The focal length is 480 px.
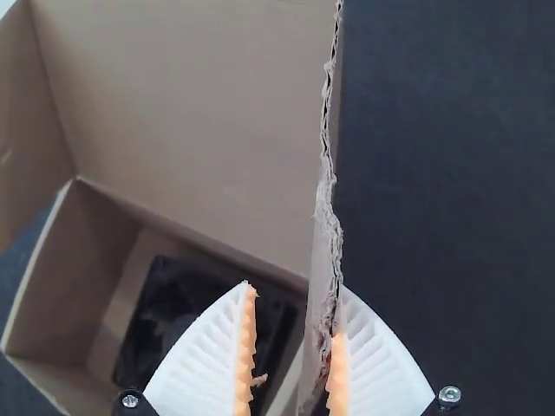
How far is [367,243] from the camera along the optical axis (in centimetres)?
29.9

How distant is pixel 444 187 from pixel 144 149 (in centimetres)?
19.0

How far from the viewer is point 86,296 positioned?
0.30 m

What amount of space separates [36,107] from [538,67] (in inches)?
13.78

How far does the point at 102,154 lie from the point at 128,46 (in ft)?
0.27

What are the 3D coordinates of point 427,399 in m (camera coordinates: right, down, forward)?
(0.032, 0.041, 0.095)

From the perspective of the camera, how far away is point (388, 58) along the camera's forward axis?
341 mm

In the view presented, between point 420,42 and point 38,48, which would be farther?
point 420,42

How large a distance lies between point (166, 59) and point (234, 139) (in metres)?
0.04

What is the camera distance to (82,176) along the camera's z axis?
10.41 inches

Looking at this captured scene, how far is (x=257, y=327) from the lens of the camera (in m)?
0.27

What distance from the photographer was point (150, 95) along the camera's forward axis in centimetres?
18.4

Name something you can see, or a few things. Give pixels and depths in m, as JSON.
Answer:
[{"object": "fan", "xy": [169, 320], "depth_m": 0.286}]

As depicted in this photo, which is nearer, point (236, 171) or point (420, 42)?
point (236, 171)

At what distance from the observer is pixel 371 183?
311 millimetres

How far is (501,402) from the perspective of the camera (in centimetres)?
24.3

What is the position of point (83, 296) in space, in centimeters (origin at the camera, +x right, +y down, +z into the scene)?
(-13.8, 5.4, 29.9)
